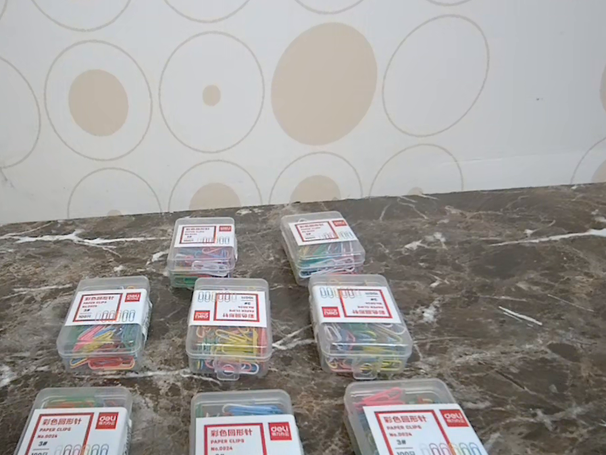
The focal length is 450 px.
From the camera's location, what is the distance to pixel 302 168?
514 mm

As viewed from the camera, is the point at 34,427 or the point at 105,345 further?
the point at 105,345

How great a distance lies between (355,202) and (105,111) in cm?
26.4

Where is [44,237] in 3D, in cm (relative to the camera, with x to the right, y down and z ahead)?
(-24.4, 0.7, 39.2)

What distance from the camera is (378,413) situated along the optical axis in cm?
22.4

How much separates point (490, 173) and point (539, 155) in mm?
51

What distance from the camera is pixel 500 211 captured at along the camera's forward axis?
48.7cm

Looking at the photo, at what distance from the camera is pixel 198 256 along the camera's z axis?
341 mm

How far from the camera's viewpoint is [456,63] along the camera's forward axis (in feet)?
1.687

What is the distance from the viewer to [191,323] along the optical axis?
0.267 meters

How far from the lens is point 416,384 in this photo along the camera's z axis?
0.246m

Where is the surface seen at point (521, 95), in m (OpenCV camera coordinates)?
(0.211, -0.119, 0.545)

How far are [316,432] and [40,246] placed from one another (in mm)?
293

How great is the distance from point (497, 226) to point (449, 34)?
0.178 meters

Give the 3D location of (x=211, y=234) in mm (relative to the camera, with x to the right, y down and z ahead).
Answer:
(-75, 6, 363)

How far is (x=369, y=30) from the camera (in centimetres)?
47.8

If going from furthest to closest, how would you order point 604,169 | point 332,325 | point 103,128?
point 604,169 → point 103,128 → point 332,325

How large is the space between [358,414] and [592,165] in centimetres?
48.8

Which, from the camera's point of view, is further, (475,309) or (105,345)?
(475,309)

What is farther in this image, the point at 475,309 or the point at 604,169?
the point at 604,169

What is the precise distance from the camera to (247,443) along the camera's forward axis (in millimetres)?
198

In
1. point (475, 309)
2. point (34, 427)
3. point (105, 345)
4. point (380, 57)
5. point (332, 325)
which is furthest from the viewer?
point (380, 57)

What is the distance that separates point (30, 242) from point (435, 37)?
425 millimetres
